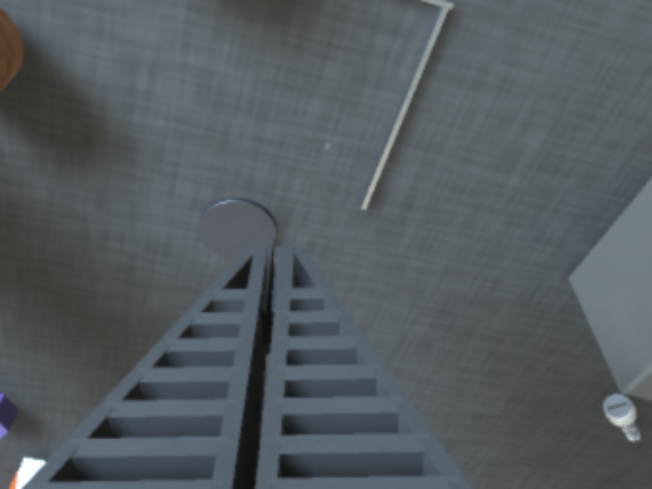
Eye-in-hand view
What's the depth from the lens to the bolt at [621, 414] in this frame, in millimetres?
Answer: 254
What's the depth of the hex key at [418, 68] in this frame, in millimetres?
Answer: 160
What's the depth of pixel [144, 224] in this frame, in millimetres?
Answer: 200
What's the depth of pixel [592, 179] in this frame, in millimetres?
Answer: 188
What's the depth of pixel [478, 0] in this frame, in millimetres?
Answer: 149
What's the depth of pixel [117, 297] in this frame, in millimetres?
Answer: 224
